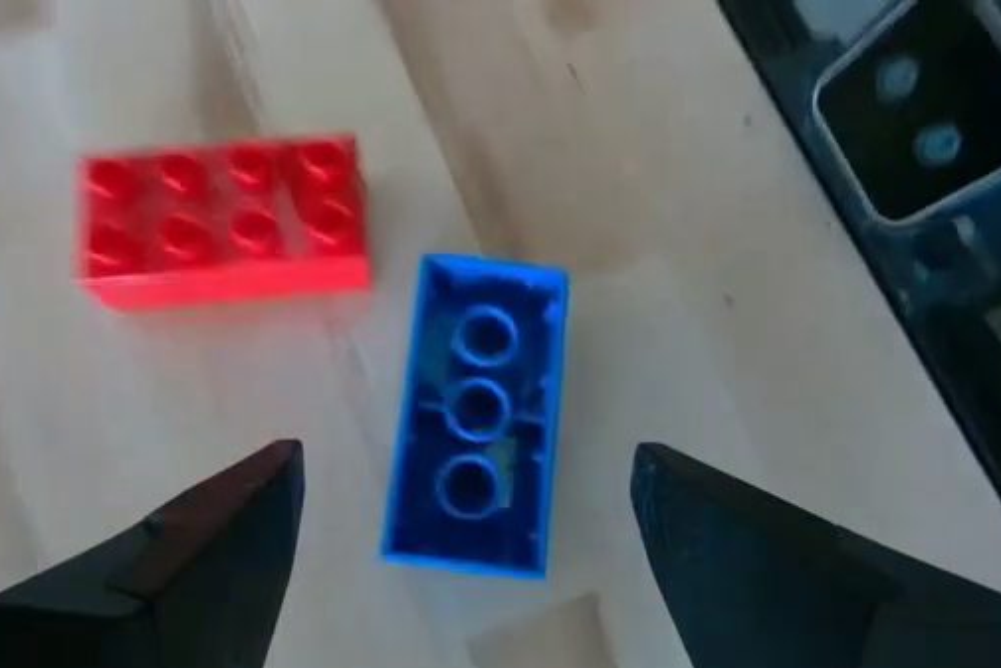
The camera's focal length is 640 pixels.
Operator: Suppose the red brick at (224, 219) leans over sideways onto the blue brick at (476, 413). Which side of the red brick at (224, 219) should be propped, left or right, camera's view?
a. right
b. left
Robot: a. right
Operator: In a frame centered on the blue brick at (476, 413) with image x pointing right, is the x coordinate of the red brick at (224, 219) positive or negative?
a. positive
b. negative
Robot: b. negative
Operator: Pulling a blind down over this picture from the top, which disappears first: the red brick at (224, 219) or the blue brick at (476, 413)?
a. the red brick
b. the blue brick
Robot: a. the red brick
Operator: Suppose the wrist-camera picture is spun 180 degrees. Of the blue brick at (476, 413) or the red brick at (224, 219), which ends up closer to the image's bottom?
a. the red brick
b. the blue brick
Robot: a. the red brick
